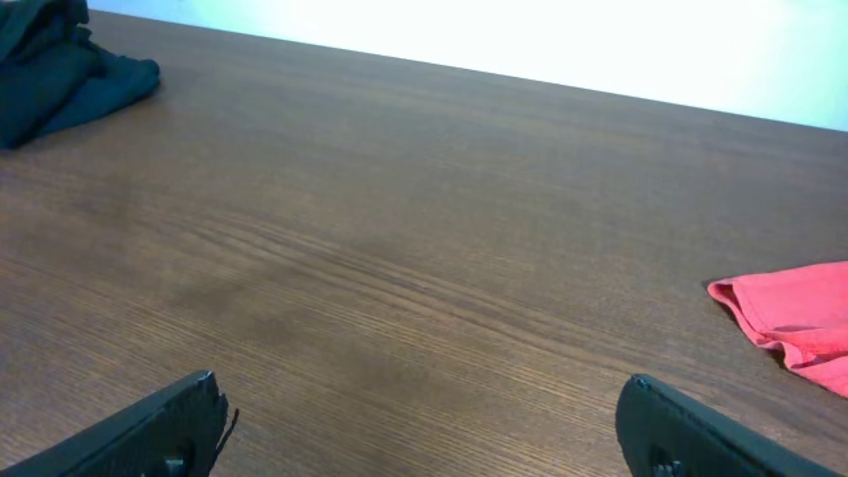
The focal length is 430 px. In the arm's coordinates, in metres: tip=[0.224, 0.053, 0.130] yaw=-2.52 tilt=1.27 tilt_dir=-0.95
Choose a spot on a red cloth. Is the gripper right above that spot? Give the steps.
Red cloth: at (795, 312)
Going straight down, the gripper lands: below the picture
Error right in the picture: about 0.258 m
Error up in the picture: about 0.139 m
Picture right, in the arm's axes = (cos(yaw), sin(yaw)) = (cos(-2.52), sin(-2.52)) = (-0.813, -0.582)
Picture up, in the arm's axes = (-sin(yaw), cos(yaw)) = (0.582, -0.813)
Move = error right * picture right + error up * picture up = 0.258 * (-0.813, -0.582) + 0.139 * (0.582, -0.813) = (-0.129, -0.263) m
New position = tip + move = (0.224, 0.053) + (-0.129, -0.263) = (0.095, -0.210) m
Length of the move = sqrt((-0.129)^2 + (-0.263)^2) = 0.293 m
Lined up (within 0.02 m)? 0.293 >= 0.02, so no
